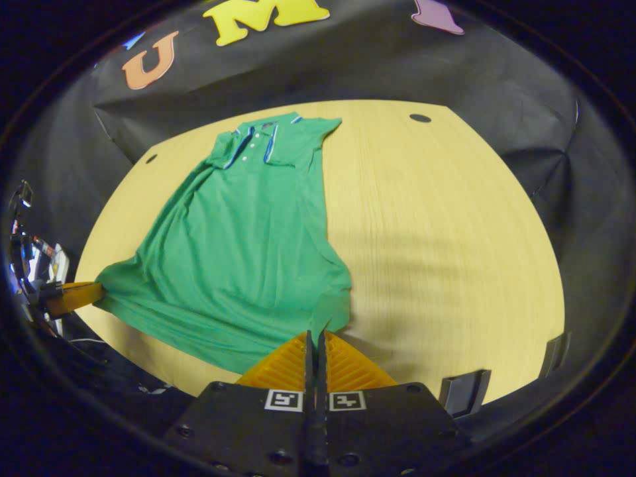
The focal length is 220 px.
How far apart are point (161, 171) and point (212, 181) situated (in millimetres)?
266

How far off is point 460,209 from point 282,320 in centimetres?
28.2

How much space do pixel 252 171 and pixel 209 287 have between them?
23.1 centimetres

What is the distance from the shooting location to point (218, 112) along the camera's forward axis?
1.864ft

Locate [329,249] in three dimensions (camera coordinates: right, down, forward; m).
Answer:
(0.013, 0.014, 0.243)

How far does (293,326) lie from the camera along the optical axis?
19.0 centimetres

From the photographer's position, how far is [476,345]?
0.506ft

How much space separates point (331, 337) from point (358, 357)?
0.031m

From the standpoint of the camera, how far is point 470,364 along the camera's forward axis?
0.473ft

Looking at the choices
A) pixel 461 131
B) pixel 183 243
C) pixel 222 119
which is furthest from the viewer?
pixel 222 119

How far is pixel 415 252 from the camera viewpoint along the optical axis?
22.8cm

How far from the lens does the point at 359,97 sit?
0.495 meters

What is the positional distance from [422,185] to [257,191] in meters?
0.251

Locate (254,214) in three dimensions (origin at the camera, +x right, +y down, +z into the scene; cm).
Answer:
(-9.0, -3.8, 28.8)

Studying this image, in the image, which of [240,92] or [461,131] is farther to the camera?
[240,92]

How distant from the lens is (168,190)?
1.225ft

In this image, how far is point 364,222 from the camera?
26.0 cm

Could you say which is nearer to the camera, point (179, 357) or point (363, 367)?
point (363, 367)

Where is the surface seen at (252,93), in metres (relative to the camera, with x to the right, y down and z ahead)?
(-0.209, -0.529, 0.499)

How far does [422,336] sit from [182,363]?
0.285 meters

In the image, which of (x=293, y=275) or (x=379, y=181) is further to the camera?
(x=379, y=181)

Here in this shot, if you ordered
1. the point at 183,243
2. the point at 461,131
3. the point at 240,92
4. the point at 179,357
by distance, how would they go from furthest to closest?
the point at 240,92
the point at 461,131
the point at 183,243
the point at 179,357

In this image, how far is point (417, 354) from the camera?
0.167 m
